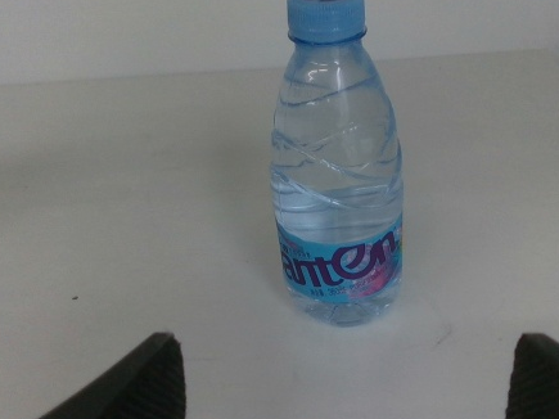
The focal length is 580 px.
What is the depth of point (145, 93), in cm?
59.8
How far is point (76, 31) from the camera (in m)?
0.60
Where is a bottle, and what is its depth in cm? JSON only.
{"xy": [336, 145], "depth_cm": 25.4}
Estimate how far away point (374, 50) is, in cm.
61.4
